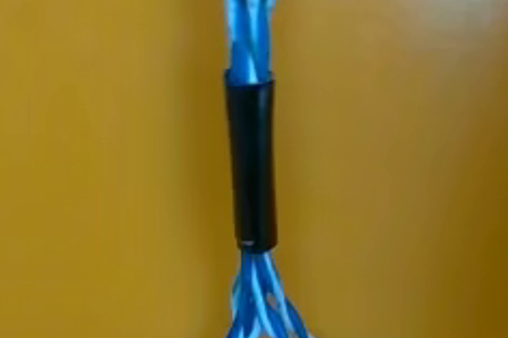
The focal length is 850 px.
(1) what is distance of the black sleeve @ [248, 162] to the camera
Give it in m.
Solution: 0.097 m.
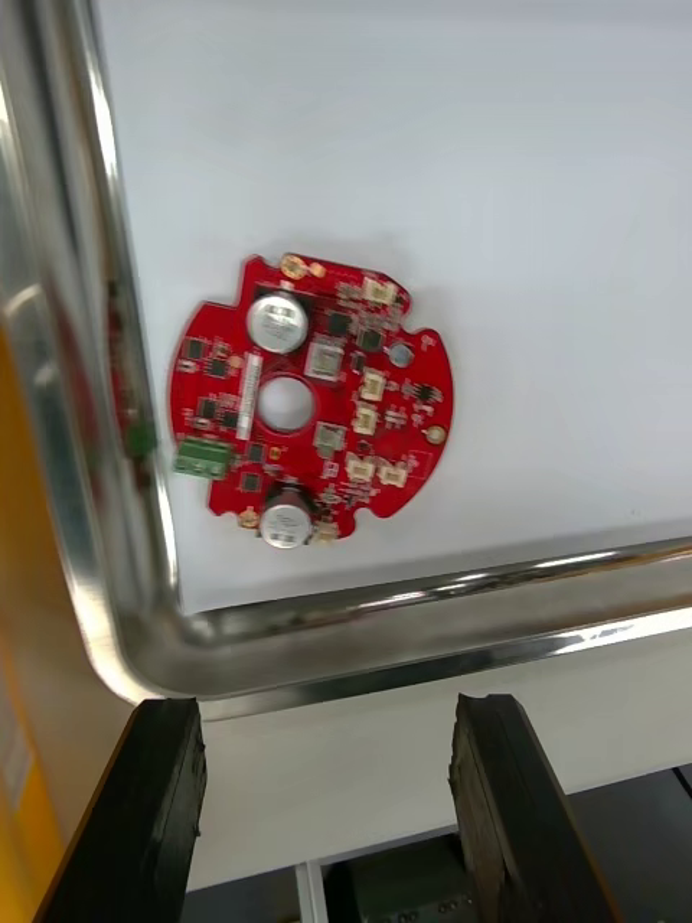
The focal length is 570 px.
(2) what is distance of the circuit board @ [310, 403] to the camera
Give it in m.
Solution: 0.184 m.
